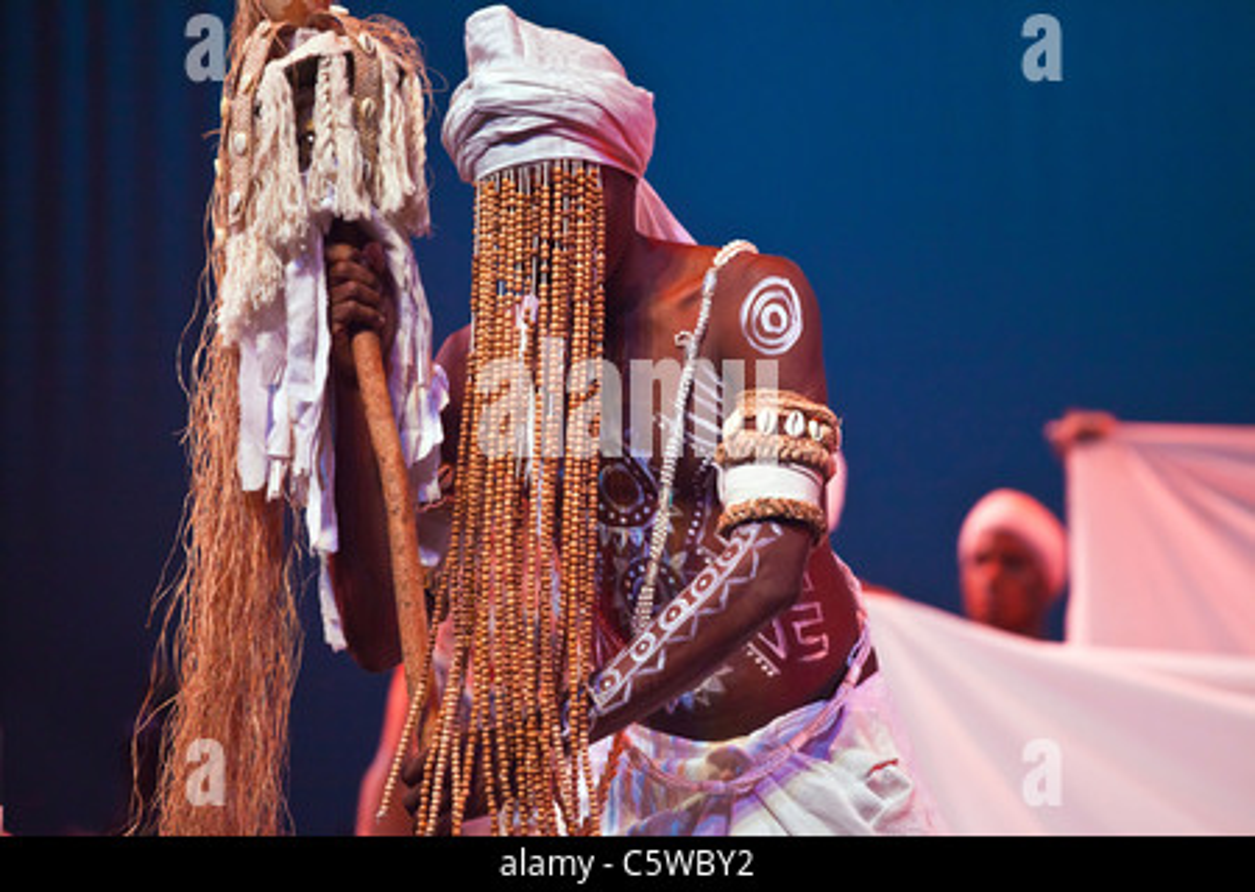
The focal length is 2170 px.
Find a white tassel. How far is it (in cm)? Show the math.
Location: (280, 168)
Edges: (274, 68), (283, 252)
Size in pixels = sqrt((283 - 274)**2 + (252 - 68)**2) = 184 px
Real size ~ 23.2 cm
Depth = focal length * real size / size in pixels = 2170 * 23.2 / 184 = 273.6 cm
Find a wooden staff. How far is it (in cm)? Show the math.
Location: (397, 511)
Edges: (366, 330), (428, 731)
Size in pixels = sqrt((428 - 366)**2 + (731 - 330)**2) = 406 px
Real size ~ 50.8 cm
Depth = focal length * real size / size in pixels = 2170 * 50.8 / 406 = 271.5 cm
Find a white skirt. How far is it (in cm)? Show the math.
Location: (776, 779)
Edges: (609, 793), (907, 767)
Size in pixels = sqrt((907 - 609)**2 + (793 - 767)**2) = 299 px
Real size ~ 39.9 cm
Depth = focal length * real size / size in pixels = 2170 * 39.9 / 299 = 289.6 cm
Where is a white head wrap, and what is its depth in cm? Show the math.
Location: (1022, 528)
Edges: (977, 505), (1066, 556)
Size in pixels = sqrt((1066 - 977)**2 + (556 - 505)**2) = 103 px
Real size ~ 18.0 cm
Depth = focal length * real size / size in pixels = 2170 * 18.0 / 103 = 379.2 cm
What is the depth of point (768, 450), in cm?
265.9
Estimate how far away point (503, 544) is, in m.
2.712
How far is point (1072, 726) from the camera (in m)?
3.695
